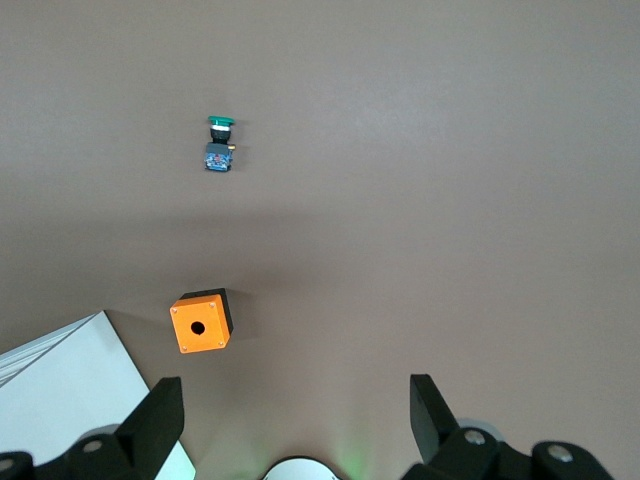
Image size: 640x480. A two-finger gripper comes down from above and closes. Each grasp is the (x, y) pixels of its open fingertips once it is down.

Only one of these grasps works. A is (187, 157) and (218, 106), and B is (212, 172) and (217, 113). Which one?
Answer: B

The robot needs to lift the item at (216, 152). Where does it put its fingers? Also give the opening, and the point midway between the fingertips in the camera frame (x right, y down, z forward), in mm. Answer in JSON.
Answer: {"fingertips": [[205, 141], [243, 147]], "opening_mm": 59, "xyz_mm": [-149, -147, 588]}

